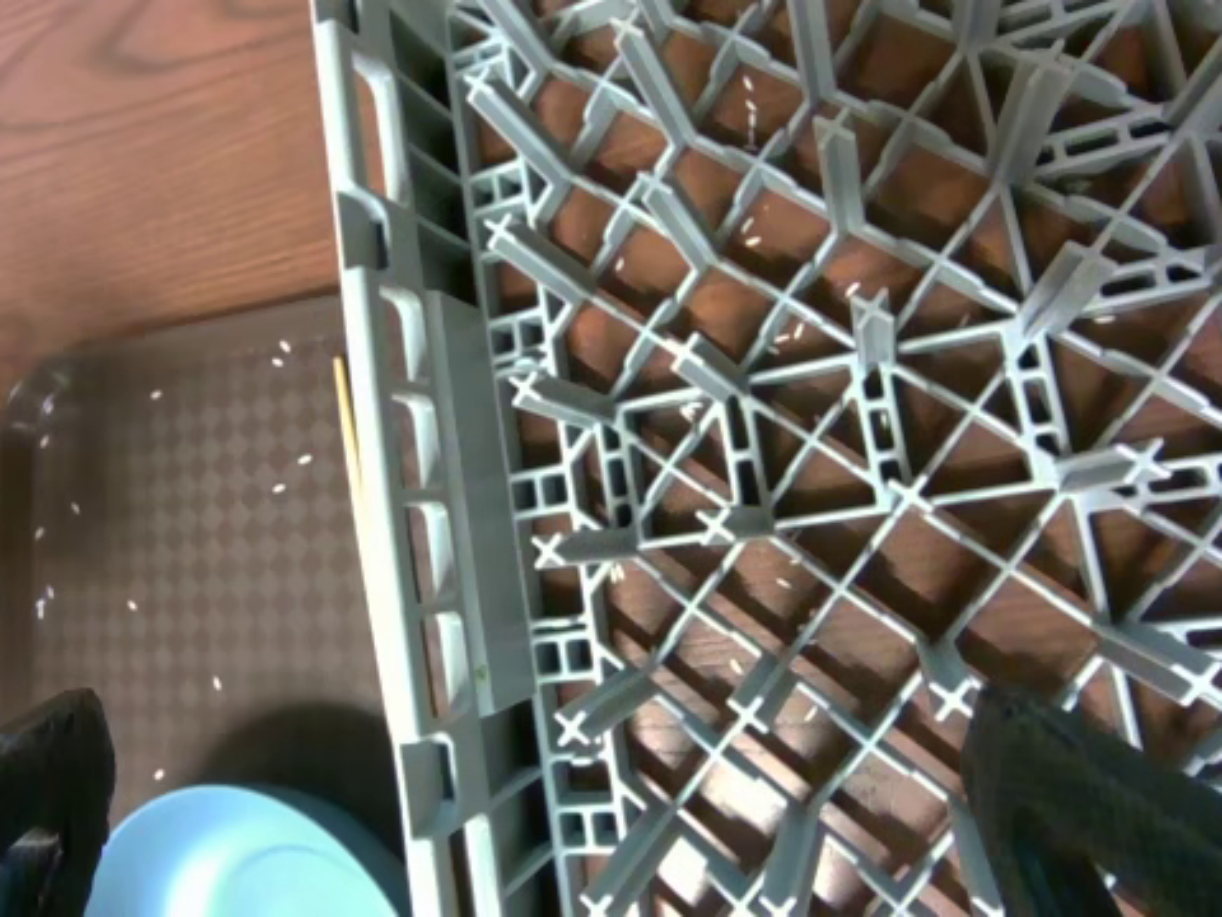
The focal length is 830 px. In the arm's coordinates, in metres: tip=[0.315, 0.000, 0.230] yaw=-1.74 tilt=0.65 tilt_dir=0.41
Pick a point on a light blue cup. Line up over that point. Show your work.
Light blue cup: at (227, 852)
Where the gripper would land: (785, 608)
Error right in the picture ~ -0.256 m
Error up in the picture ~ -0.124 m
Picture right, in the arm's axes = (cos(yaw), sin(yaw)) = (cos(-1.74), sin(-1.74)) = (-0.168, -0.986)
Picture up, in the arm's axes = (-sin(yaw), cos(yaw)) = (0.986, -0.168)
Move = error right * picture right + error up * picture up = -0.256 * (-0.168, -0.986) + (-0.124) * (0.986, -0.168) = (-0.079, 0.273) m
Goal = tip + move = (0.315, 0.000) + (-0.079, 0.273) = (0.236, 0.273) m
Length of the move = sqrt((-0.079)**2 + 0.273**2) = 0.284 m
Lined up to begin with (within 0.02 m)? 0.284 >= 0.02, so no
